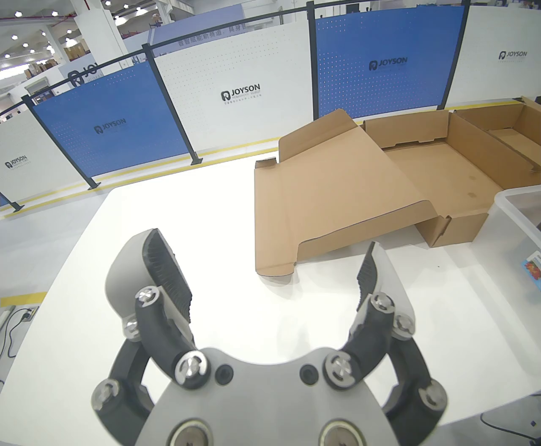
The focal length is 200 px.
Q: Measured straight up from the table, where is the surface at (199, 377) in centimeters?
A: 21.5
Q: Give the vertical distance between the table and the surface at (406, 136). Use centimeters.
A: 2.7
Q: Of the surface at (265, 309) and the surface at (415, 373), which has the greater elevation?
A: surface at (415, 373)
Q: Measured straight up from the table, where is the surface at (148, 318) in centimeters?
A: 21.1
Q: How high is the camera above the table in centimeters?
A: 28.1
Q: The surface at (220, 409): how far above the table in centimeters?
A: 21.4
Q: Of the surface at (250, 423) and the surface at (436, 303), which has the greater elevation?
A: surface at (250, 423)
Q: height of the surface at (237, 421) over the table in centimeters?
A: 21.4
